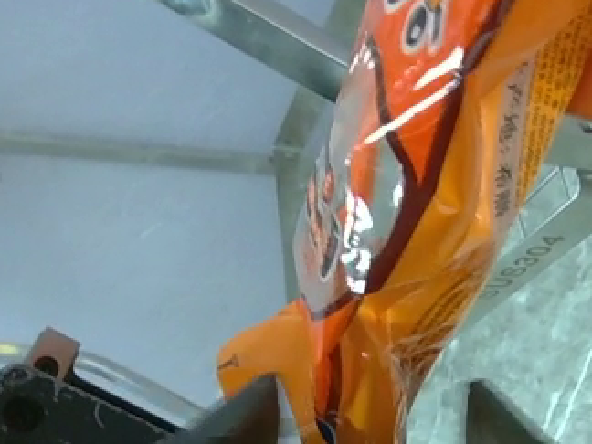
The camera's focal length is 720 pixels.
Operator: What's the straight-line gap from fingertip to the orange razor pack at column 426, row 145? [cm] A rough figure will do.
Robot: approx. 6 centimetres
